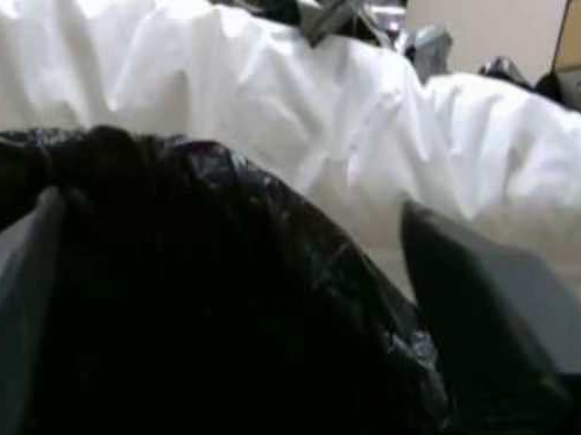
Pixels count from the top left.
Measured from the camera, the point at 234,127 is fifty-one centimetres away.
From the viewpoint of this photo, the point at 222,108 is fifty-one centimetres away.
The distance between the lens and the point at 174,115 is fifty centimetres.
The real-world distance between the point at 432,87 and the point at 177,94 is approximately twenty-five centimetres.
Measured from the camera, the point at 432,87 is fifty-eight centimetres away.
